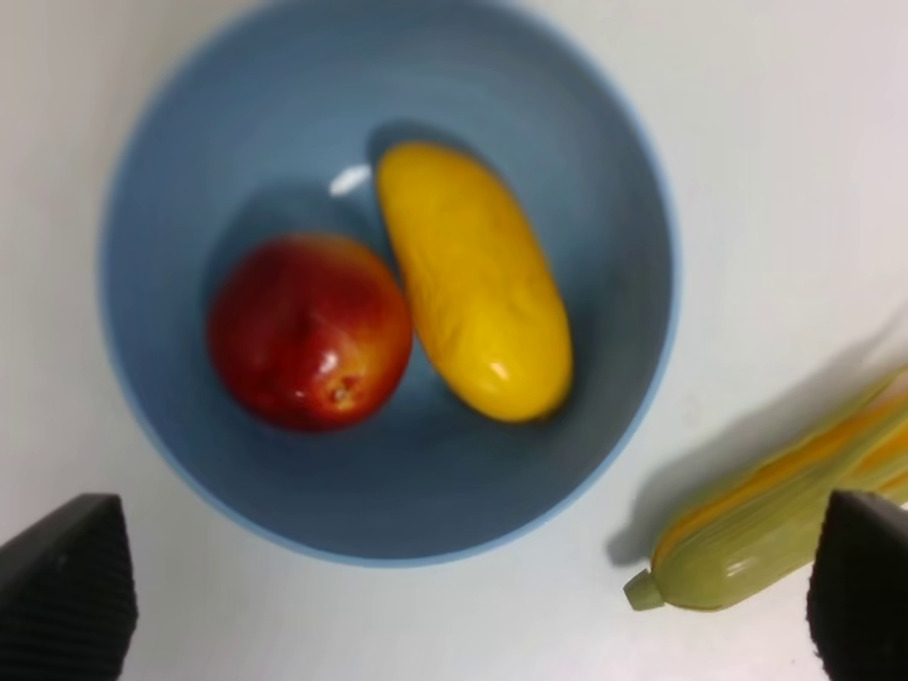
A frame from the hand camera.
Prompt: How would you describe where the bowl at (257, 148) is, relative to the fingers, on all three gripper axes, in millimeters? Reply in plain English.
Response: Move 74 mm left, 12 mm up and 248 mm forward.

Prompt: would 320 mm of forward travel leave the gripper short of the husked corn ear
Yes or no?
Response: no

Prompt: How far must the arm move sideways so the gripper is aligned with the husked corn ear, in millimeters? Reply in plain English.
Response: That's 121 mm right.

